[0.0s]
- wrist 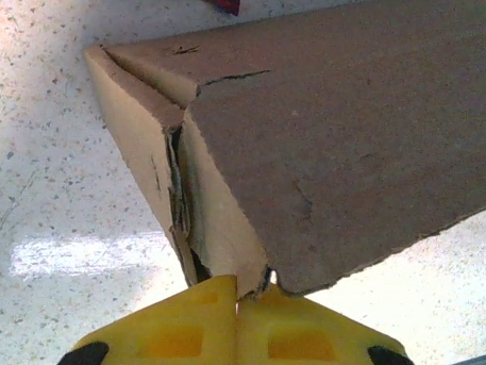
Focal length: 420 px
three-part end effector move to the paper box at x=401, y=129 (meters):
0.04 to the right, 0.03 up and 0.03 forward
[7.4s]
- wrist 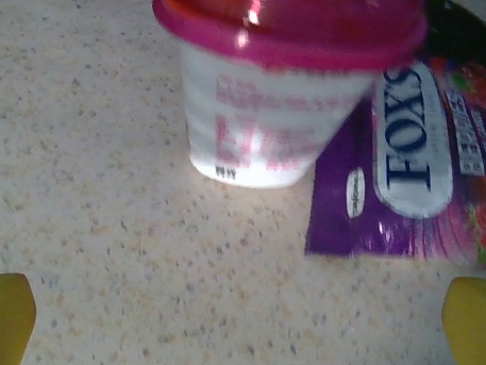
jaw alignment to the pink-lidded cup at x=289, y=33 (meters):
0.02 to the right and 0.05 up
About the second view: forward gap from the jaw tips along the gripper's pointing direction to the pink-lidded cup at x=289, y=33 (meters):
0.06
